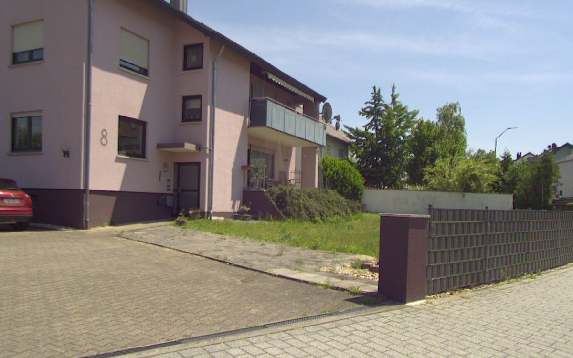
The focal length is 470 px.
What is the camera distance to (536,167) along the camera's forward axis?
119ft

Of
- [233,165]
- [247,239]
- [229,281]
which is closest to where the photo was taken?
[229,281]

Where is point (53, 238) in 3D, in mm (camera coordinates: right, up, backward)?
(-5866, -1439, -11737)

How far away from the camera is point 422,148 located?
39.0 metres

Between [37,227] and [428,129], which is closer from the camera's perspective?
[37,227]

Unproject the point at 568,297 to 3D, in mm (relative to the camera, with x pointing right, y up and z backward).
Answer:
(4243, -1716, -7128)

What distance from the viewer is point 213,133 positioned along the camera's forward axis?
1790cm

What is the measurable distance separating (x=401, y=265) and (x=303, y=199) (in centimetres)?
1366

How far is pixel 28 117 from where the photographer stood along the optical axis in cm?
1762

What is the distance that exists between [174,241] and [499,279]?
25.1 feet

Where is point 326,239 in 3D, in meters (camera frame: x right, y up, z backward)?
(1.05, -1.54, -12.36)

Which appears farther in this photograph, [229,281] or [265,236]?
[265,236]

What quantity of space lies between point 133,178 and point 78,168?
2.24 metres

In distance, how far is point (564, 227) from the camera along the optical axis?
1103 cm

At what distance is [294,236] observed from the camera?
13.2 meters

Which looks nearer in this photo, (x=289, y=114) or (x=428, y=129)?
(x=289, y=114)

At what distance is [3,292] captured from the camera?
19.3 ft

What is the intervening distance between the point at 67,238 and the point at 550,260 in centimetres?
1152

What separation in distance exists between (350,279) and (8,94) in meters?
14.1

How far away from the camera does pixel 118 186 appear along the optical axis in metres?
15.8

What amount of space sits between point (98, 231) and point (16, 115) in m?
5.38

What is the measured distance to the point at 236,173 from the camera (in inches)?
770

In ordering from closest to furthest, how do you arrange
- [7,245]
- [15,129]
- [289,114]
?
1. [7,245]
2. [15,129]
3. [289,114]
